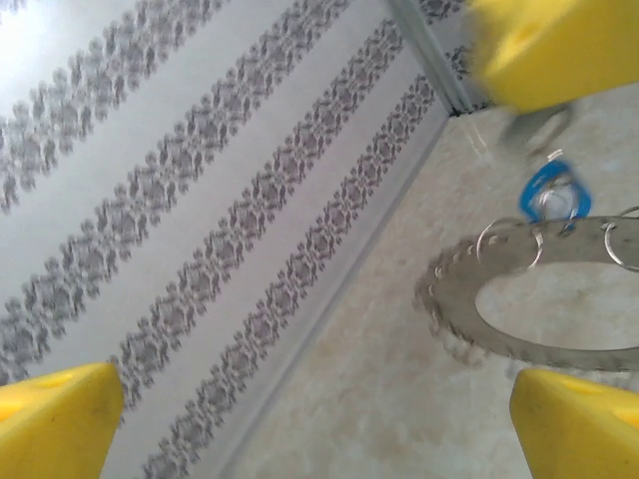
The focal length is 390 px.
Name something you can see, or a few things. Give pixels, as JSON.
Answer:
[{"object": "keyring", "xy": [555, 198]}]

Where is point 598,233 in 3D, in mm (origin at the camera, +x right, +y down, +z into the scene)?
(327, -11, 445)

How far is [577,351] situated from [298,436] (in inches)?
14.14

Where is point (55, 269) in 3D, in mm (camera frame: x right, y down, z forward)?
(-315, 33, 476)

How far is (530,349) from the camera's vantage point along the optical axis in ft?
1.354

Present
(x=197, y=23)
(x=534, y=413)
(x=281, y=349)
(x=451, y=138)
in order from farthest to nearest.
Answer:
(x=451, y=138) → (x=281, y=349) → (x=197, y=23) → (x=534, y=413)

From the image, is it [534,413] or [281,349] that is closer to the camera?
[534,413]

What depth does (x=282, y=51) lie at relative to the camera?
63.7 centimetres

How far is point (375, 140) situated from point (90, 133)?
0.488 meters

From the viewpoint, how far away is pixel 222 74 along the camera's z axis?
583 millimetres

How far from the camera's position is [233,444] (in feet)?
1.991

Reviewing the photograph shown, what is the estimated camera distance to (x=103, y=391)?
0.290 ft

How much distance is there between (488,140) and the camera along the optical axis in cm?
69.3

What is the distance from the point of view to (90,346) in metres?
0.500

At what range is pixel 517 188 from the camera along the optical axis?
0.574 meters

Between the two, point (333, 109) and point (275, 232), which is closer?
point (275, 232)

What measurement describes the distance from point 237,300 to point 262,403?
17.2cm

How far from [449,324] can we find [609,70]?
44.8 cm
